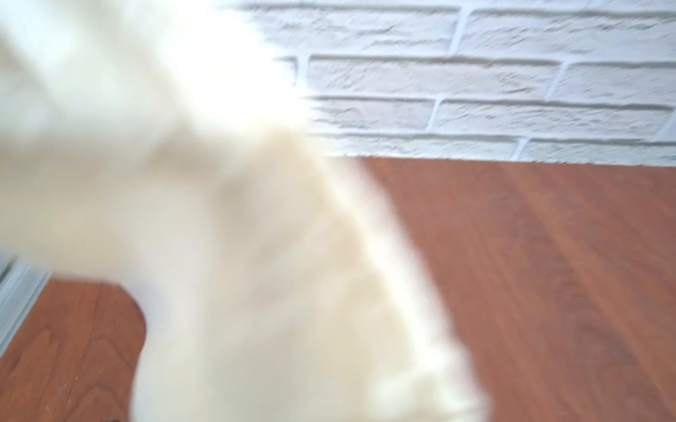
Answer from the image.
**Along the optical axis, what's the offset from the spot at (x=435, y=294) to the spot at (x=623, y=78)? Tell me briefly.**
Taking the spot at (x=435, y=294) as the reference, the spot at (x=623, y=78) is farther away by 6.1in.

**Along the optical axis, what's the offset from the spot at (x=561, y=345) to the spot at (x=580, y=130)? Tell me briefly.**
Taking the spot at (x=561, y=345) as the reference, the spot at (x=580, y=130) is farther away by 8.4in.

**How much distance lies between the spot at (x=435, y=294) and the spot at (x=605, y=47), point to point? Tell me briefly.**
The spot at (x=435, y=294) and the spot at (x=605, y=47) are 13.6in apart.

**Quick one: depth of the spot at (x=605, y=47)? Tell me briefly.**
From where the picture was taken, the spot at (x=605, y=47) is about 17.8in away.

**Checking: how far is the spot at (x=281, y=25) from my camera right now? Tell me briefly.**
The spot at (x=281, y=25) lies at roughly 15.6in from the camera.

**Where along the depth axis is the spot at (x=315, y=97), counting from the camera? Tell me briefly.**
The z-distance from the camera to the spot at (x=315, y=97) is 17.7in.

